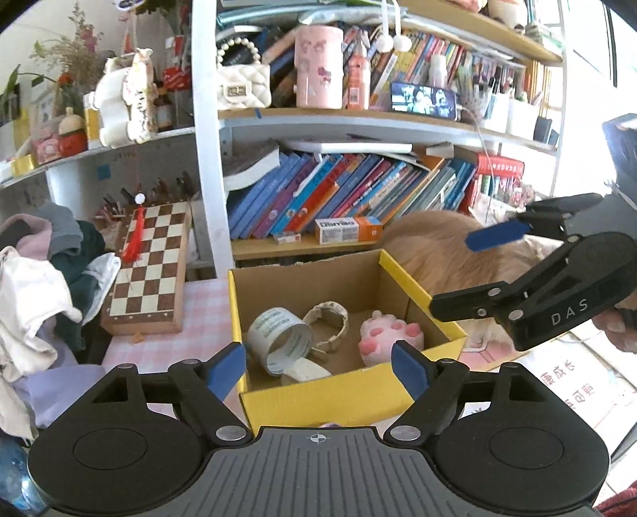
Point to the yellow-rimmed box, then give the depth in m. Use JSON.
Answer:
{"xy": [421, 296], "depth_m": 0.358}

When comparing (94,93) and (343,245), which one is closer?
(94,93)

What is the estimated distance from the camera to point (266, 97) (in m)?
0.455

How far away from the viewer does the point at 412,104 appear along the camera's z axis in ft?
1.709

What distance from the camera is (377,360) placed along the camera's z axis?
339 mm

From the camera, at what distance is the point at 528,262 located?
380 mm

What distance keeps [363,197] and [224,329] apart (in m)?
0.422

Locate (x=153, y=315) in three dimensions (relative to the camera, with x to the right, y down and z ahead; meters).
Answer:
(-0.262, 0.065, 0.414)

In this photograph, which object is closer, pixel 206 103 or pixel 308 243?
pixel 206 103

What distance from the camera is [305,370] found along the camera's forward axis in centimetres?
35.2

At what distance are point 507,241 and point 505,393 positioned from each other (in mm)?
181

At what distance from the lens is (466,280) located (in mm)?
434

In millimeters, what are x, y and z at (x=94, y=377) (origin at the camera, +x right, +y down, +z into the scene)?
(-298, 136, 293)

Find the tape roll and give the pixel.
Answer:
(278, 337)

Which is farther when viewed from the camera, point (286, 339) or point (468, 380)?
point (286, 339)

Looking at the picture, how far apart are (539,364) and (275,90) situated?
27.17 inches

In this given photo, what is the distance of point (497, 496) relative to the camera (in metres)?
0.035

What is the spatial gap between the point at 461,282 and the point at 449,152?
0.468 meters

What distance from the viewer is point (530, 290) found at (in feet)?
0.396
